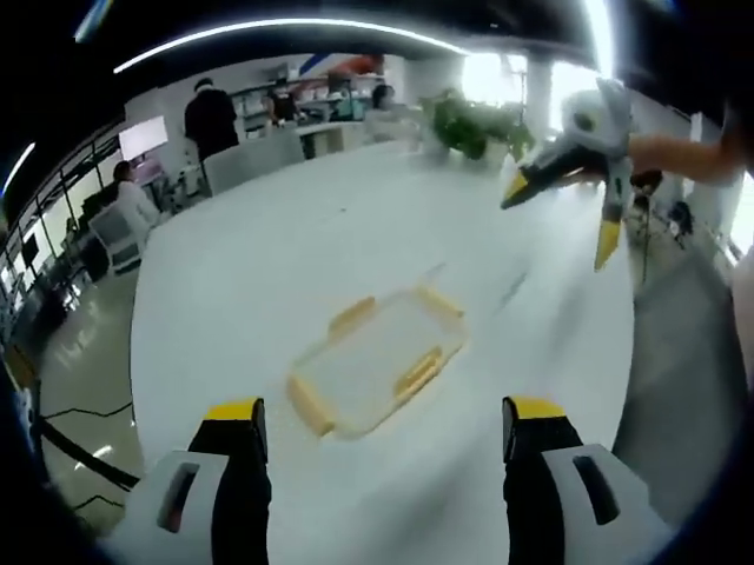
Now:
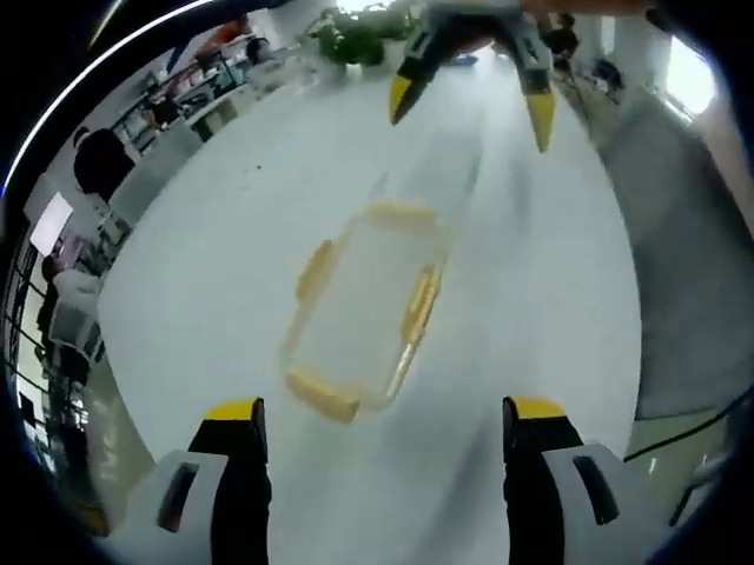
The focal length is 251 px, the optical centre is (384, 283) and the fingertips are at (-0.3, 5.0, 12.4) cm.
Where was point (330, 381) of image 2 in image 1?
[320, 400]
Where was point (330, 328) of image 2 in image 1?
[341, 363]
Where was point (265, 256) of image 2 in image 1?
[318, 285]
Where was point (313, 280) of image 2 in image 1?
[346, 323]
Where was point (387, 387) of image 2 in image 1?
[364, 424]
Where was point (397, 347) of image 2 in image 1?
[386, 398]
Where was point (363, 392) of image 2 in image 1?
[342, 420]
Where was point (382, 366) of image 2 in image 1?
[367, 407]
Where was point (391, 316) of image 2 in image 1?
[390, 374]
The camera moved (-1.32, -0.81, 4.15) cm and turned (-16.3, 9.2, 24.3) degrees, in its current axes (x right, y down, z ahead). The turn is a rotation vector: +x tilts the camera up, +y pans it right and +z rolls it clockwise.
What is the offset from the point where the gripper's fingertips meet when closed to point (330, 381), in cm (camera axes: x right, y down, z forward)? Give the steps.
Same point in image 1: (320, 400)
Lens distortion: too large to triangulate
Depth ~ 18.8 cm
Right of the camera ~ -4.4 cm
Down from the camera ~ 7.9 cm
From the fingertips = (right, down, depth) - fingertips = (-4.4, 7.9, 18.8) - (-0.3, 5.0, 12.4) = (-4.1, 2.9, 6.4) cm
If I closed now, would that point be between the fingertips? no
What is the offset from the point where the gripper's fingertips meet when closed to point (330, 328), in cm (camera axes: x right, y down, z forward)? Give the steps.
Same point in image 1: (341, 363)
Lens distortion: too large to triangulate
Depth ~ 21.0 cm
Right of the camera ~ -4.7 cm
Down from the camera ~ 3.9 cm
From the fingertips = (right, down, depth) - fingertips = (-4.7, 3.9, 21.0) - (-0.3, 5.0, 12.4) = (-4.4, -1.1, 8.6) cm
If I closed now, would that point be between the fingertips? no
